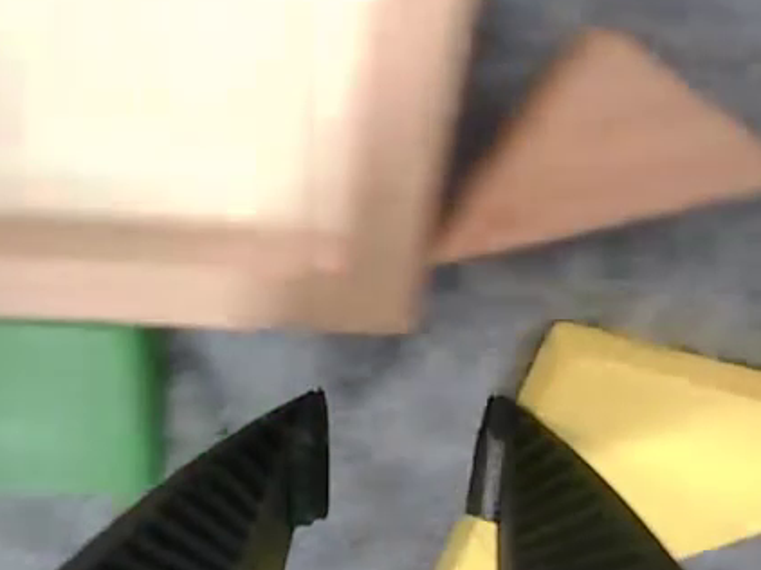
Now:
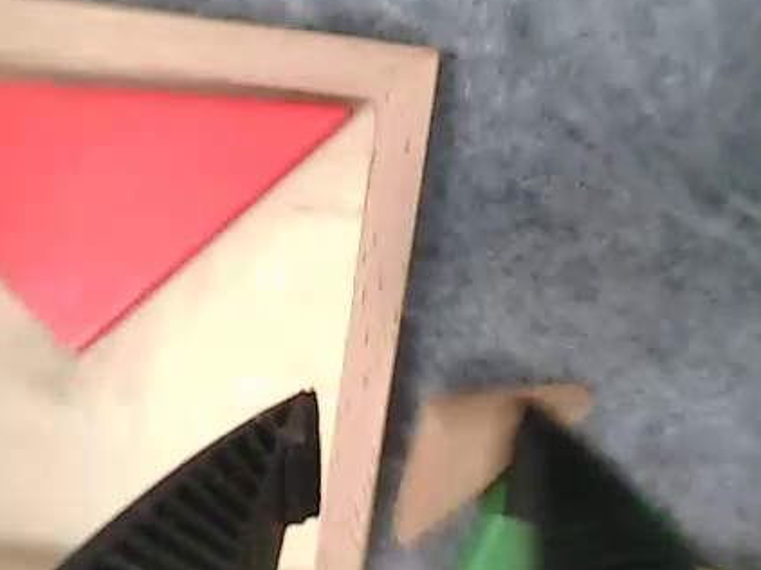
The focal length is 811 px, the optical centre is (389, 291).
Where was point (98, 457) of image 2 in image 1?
[86, 201]
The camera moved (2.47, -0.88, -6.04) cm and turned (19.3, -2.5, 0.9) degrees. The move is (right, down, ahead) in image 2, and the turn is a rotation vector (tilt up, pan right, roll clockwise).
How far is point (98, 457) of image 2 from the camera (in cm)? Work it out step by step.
Same point in image 1: (86, 201)
Lens distortion: small
With the camera's turn undone = (86, 201) rotated by (-19.3, 2.5, -0.9) degrees = (121, 482)
Shift in y = 482 − 457 = 25 px
Pixels from centre = 482 − 291 = 191 px
Depth = (focal length × move down − pixels from centre × move ahead) / shift = (811 × (-0.88) − 191 × (-6.04)) / 25 = (-713.68 − (-1153.64)) / 25 = 439.96 / 25 = 17.6 cm
